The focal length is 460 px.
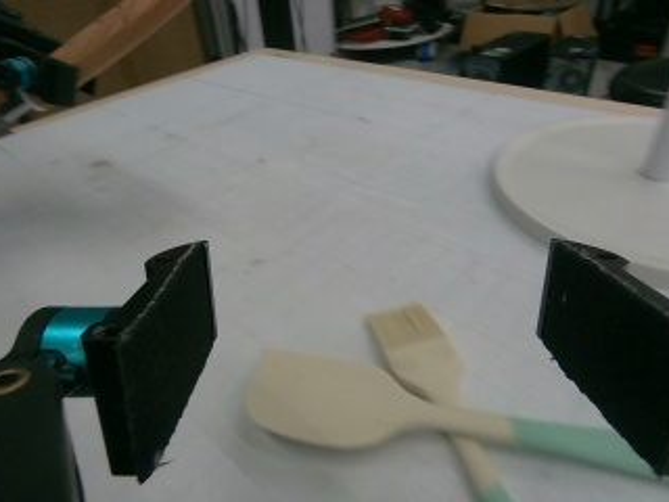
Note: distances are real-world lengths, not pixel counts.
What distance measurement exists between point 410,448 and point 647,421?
4.63 inches

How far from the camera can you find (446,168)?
35.6cm

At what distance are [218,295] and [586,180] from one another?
249 mm

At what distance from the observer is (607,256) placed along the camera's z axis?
0.09 m

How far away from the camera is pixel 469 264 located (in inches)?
10.30

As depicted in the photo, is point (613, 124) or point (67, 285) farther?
point (613, 124)

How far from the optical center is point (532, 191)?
29.7cm

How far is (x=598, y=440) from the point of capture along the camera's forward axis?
0.544 ft

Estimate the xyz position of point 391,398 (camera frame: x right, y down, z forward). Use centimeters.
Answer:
(2.3, 5.9, 18.3)

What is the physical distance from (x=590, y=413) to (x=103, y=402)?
0.19m

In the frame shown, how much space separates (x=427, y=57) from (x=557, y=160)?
281.2cm

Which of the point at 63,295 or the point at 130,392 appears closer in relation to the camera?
the point at 130,392

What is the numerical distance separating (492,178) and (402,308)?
155 mm

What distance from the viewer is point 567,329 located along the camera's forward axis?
9.4 centimetres

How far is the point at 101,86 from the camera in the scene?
68.54 inches

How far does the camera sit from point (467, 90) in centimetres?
49.4

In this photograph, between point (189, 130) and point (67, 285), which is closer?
point (67, 285)

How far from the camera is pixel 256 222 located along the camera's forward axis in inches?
12.46

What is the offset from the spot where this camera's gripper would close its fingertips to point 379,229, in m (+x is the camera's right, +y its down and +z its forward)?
(0.021, -0.021, 0.186)

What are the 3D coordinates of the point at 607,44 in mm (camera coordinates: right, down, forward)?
(1542, -1166, 2556)

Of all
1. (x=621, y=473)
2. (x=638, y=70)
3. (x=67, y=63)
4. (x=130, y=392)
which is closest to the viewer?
(x=130, y=392)

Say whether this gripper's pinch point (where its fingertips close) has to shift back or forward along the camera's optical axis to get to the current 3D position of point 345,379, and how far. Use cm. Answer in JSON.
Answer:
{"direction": "forward", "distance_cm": 7.8}

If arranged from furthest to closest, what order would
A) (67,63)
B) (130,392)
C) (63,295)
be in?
1. (63,295)
2. (67,63)
3. (130,392)

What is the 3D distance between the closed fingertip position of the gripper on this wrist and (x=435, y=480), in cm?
9.9

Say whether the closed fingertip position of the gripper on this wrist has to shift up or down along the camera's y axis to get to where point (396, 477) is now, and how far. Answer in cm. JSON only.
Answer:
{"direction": "down", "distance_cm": 7.8}

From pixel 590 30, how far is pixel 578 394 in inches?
113.13

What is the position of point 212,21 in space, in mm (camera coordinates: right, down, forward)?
(-543, -1017, 1998)
